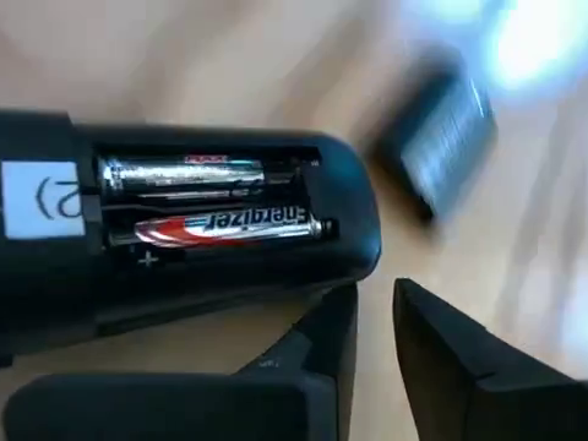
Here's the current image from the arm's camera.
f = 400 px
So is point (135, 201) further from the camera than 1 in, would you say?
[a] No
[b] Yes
[b] Yes
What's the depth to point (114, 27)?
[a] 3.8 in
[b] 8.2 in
[a] 3.8 in
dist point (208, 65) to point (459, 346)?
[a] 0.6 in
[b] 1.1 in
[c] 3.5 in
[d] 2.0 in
[c] 3.5 in
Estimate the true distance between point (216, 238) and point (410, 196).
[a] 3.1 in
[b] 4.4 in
[a] 3.1 in
